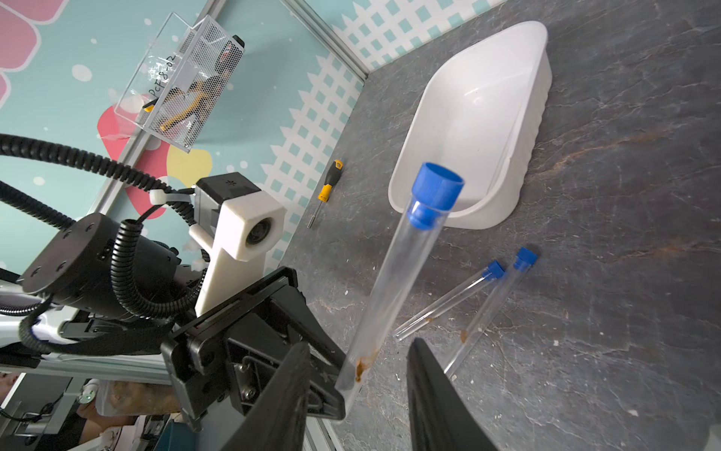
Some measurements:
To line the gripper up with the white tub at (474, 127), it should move one hundred seventy-seven millimetres to the right and thirty-three millimetres up.
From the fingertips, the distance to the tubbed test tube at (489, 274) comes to two hundred twenty-nine millimetres.
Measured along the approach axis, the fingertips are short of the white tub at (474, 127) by three hundred thirty-six millimetres.
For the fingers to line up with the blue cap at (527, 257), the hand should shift one hundred seventy-one millimetres to the right.
